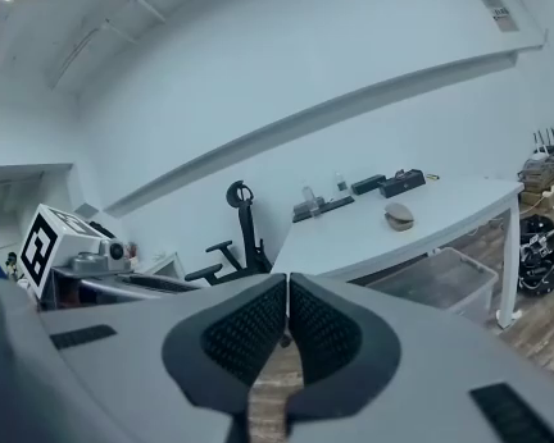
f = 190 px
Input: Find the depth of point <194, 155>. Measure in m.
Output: 1.48m
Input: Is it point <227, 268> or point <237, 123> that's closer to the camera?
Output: point <237, 123>
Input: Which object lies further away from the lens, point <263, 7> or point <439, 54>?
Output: point <263, 7>
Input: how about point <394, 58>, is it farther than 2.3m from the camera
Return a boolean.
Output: false
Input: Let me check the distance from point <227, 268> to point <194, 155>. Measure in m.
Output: 1.07m
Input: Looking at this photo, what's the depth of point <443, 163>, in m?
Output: 1.21m
